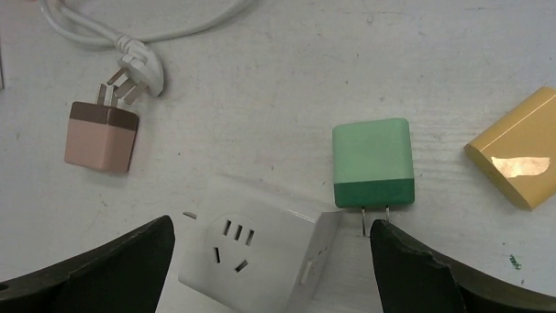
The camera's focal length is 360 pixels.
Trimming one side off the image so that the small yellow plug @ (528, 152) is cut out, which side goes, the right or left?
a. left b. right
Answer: b. right
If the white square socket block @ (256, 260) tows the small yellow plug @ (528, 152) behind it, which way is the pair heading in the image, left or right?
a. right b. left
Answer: b. left
